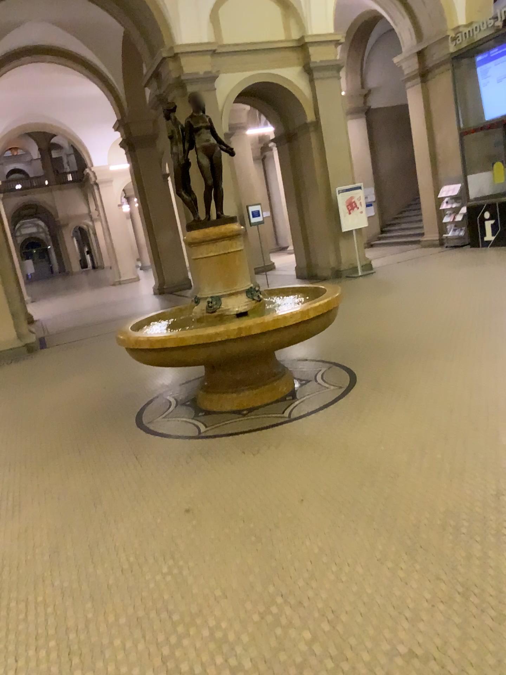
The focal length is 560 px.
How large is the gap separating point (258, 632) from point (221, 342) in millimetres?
2159

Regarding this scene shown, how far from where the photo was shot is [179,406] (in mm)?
4801

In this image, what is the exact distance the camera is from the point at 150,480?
3.54 m

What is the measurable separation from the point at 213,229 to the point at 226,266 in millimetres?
317

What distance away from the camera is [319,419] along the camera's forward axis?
4.07 m

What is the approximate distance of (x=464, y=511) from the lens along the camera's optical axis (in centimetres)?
257

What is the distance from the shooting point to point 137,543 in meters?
2.81

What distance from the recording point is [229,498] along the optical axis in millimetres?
3113

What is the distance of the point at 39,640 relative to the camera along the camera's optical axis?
2234mm

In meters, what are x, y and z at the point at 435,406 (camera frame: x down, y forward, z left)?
(0.53, 3.88, -1.27)

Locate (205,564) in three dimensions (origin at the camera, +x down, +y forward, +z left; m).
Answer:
(1.06, 2.53, 0.21)

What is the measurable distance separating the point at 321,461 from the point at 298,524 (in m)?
0.70

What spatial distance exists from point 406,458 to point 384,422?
60 cm

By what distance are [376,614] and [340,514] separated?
72cm

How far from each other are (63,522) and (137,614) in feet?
3.60

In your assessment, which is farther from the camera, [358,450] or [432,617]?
[358,450]

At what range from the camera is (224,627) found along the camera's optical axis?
212cm

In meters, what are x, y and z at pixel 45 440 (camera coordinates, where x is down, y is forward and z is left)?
(0.92, 4.66, 1.73)

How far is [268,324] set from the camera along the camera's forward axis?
407 centimetres
